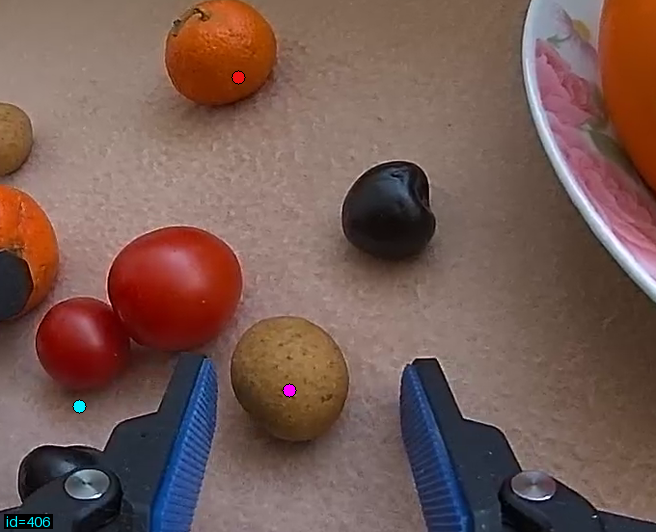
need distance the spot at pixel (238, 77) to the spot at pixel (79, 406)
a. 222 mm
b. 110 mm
b.

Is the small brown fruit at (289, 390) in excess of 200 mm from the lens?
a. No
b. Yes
a.

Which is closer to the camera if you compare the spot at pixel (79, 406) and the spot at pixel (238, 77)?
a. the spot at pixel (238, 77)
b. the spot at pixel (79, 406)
b.

